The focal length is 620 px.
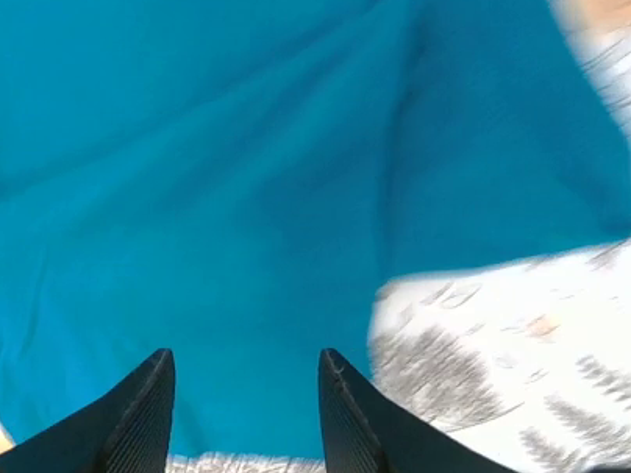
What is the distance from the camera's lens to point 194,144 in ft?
0.720

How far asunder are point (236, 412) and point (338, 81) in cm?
13.9

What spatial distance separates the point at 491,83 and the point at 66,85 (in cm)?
14.5

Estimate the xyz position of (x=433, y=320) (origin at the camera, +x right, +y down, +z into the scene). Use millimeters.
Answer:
(44, 32, 235)

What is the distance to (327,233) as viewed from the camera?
22.6 centimetres

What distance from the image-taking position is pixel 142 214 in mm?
228

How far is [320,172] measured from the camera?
0.219m

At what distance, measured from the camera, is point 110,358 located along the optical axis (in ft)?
0.824

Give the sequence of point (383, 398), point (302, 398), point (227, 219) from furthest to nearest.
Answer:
point (302, 398) > point (227, 219) > point (383, 398)

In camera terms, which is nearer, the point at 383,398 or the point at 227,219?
the point at 383,398

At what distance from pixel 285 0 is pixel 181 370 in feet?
0.479

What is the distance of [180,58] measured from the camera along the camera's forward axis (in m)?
0.210

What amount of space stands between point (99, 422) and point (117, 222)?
0.149 m

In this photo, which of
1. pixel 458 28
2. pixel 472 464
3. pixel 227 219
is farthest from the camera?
pixel 227 219

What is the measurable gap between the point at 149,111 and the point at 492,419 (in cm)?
17.6

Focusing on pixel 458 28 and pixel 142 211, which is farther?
pixel 142 211

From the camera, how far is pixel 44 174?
226mm

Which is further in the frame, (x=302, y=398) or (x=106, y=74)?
(x=302, y=398)

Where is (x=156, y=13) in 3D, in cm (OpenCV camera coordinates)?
(-5.3, -7.5, 20.6)

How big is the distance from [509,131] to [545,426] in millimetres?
117

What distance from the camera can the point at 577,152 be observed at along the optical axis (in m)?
0.210

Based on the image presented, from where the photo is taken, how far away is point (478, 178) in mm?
214

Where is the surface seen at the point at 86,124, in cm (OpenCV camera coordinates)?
(-8.4, -4.1, 22.0)
